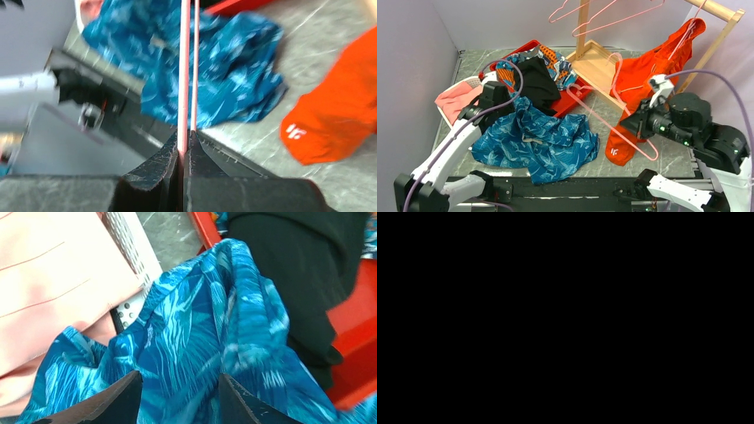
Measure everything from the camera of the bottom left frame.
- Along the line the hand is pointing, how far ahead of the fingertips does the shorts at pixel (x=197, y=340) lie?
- around 5.4 cm
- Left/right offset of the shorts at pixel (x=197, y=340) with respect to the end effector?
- right: 1.1 cm
